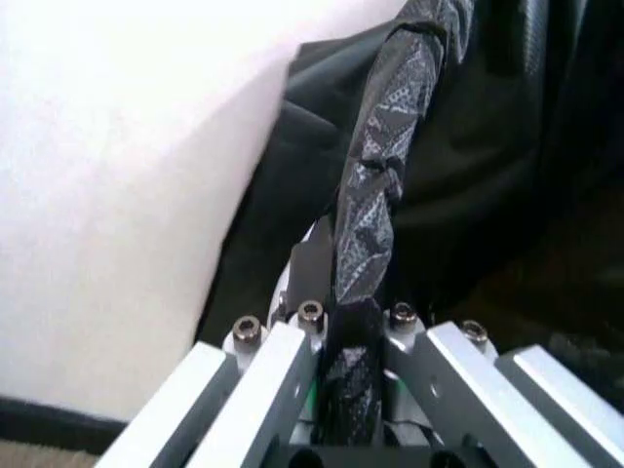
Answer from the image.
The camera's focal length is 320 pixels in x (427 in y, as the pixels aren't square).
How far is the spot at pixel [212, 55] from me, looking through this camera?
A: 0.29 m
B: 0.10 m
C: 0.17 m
A: 0.29 m
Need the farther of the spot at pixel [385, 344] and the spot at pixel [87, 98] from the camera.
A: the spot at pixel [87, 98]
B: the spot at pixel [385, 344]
A: the spot at pixel [87, 98]
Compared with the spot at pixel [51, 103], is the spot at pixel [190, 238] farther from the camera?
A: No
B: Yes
B: Yes
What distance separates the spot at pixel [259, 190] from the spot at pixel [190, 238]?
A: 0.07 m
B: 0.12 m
B: 0.12 m
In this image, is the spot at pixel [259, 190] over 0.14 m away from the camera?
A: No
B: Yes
B: Yes
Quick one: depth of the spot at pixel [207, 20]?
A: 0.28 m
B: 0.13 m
A: 0.28 m
